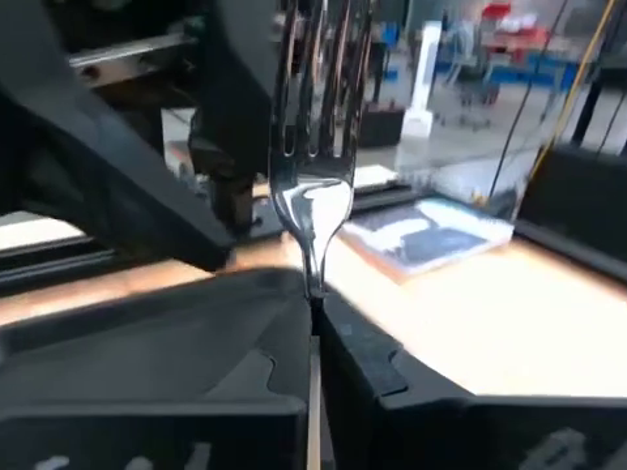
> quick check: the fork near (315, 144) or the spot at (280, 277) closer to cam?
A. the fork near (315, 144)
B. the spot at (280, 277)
A
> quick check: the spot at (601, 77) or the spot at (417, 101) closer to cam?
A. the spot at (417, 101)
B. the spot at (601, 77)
B
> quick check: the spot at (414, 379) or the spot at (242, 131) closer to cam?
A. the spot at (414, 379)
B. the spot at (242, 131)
A
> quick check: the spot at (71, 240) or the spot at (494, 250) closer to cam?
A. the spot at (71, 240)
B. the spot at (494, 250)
A
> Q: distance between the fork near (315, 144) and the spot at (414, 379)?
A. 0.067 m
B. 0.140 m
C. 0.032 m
A
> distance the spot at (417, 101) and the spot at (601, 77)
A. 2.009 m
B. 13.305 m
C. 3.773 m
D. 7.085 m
A
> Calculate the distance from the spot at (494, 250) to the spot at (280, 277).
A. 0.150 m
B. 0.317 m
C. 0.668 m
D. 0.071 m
B
